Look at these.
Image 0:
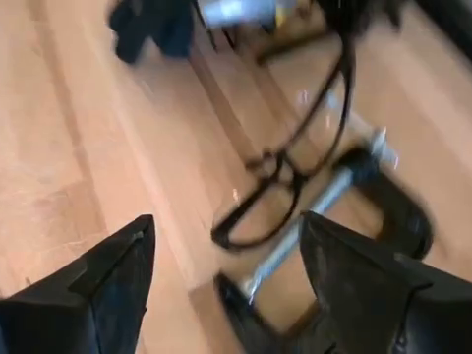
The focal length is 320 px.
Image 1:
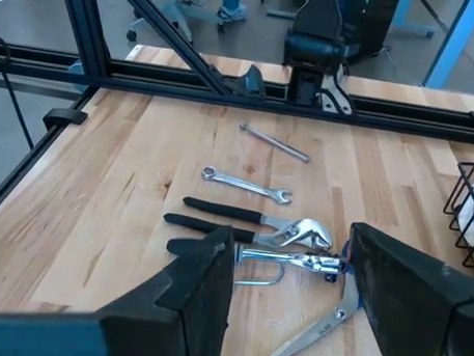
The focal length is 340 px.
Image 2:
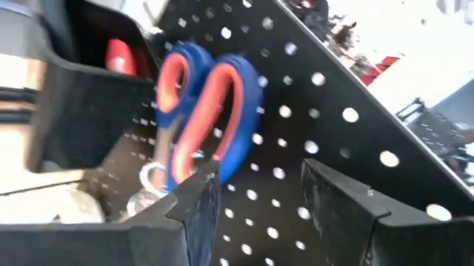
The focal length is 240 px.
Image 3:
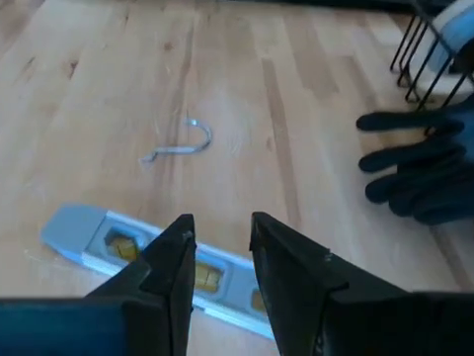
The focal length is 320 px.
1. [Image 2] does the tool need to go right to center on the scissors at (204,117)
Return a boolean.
False
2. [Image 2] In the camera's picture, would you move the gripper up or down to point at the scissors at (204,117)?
Up.
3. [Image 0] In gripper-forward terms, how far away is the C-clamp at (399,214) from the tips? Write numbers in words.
Nine centimetres.
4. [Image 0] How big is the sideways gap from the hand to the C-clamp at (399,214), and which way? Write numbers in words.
Right by twelve centimetres.
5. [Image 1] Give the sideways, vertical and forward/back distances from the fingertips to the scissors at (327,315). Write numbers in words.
Right by six centimetres, down by nineteen centimetres, forward by eighteen centimetres.
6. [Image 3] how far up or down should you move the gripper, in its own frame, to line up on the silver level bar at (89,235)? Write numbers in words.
Down by six centimetres.
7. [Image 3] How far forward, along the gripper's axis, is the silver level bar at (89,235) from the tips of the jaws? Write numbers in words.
Ten centimetres.
